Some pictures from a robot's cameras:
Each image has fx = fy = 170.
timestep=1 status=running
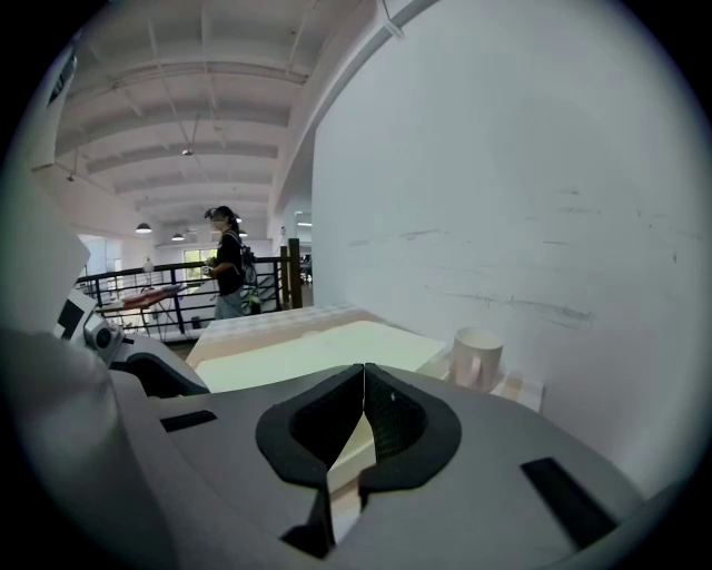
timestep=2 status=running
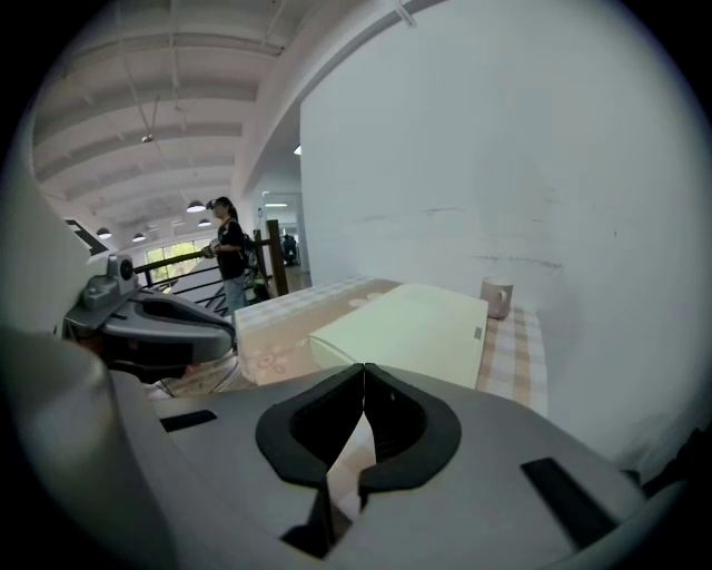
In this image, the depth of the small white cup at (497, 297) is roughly 0.339 metres.
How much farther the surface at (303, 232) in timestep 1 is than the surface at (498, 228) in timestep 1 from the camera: 4.653 metres.
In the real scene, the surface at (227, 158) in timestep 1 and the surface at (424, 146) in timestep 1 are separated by 5.010 metres, point to point.
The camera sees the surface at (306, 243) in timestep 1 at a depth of 5.026 metres.
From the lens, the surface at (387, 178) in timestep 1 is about 0.510 metres away.
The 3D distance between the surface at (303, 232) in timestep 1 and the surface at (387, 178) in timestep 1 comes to 4.949 metres.
